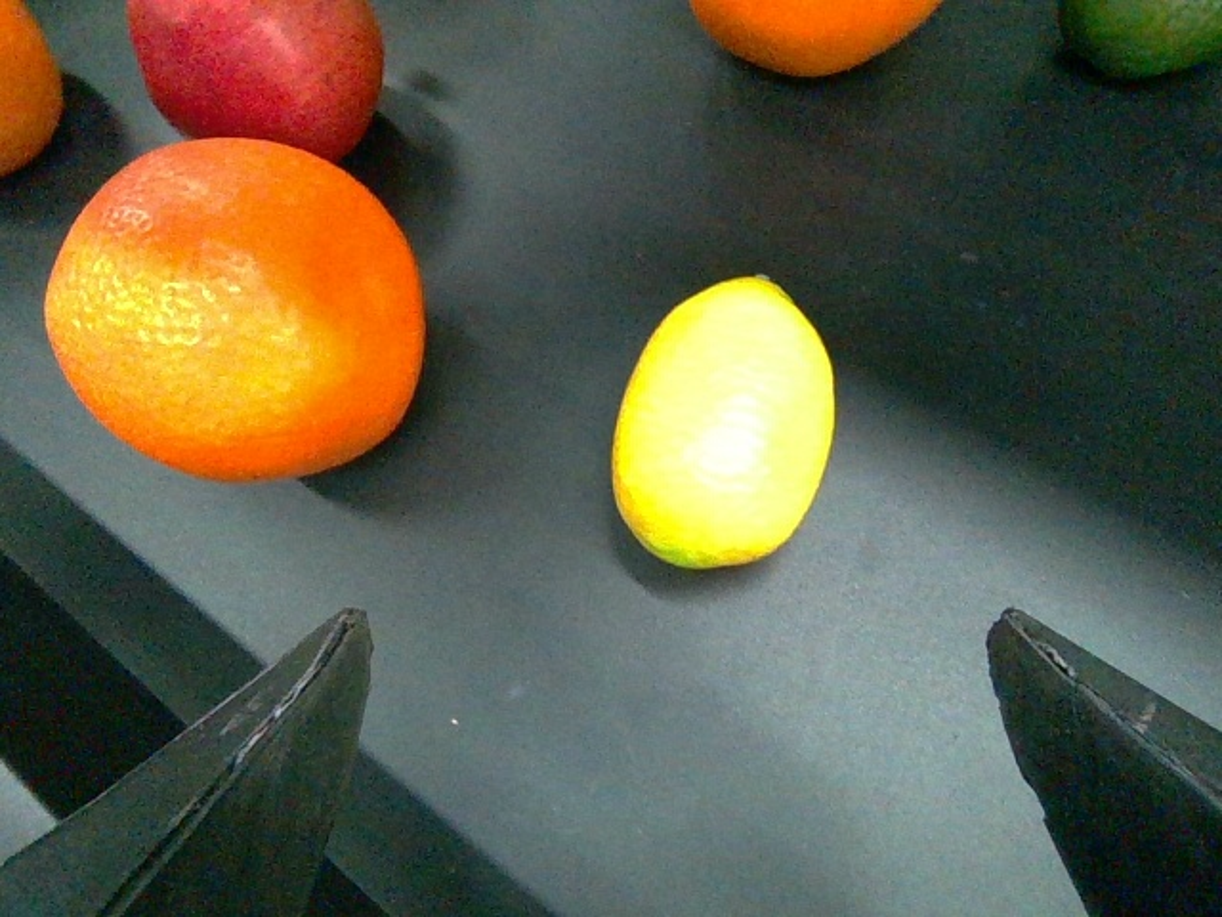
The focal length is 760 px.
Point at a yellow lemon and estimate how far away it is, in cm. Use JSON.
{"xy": [724, 426], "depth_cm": 18.0}
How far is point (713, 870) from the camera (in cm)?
19.3
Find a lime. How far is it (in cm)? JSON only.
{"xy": [1146, 29], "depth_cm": 23.2}
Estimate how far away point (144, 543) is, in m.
0.246
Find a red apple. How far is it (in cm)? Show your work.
Pixel: (258, 65)
Edge pixels: (144, 81), (382, 81)
Apparent size = 382 − 144 = 238 px
Actual size ≈ 7.4 cm
Distance from the camera = focal length × actual size ÷ apparent size = 760 × 7.4 ÷ 238 = 23.6 cm
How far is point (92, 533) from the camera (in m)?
0.249
